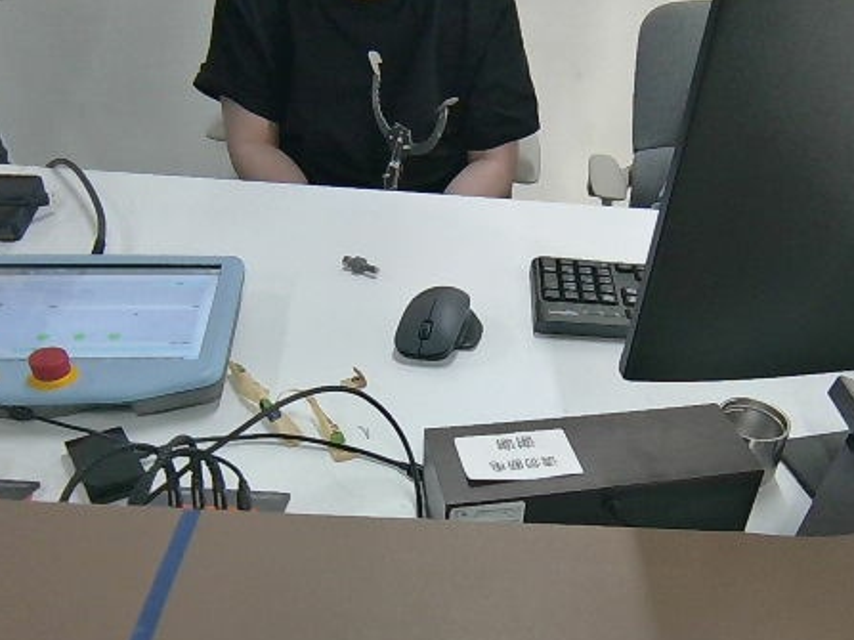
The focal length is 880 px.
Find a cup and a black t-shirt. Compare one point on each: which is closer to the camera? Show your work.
Cup: pixel (761, 425), depth: about 70.3 cm
Black t-shirt: pixel (289, 48), depth: about 134.8 cm
Depths: 70.3 < 134.8
Closer to the camera: cup
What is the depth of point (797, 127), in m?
0.462
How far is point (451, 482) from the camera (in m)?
0.577
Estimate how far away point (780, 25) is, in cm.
42.3
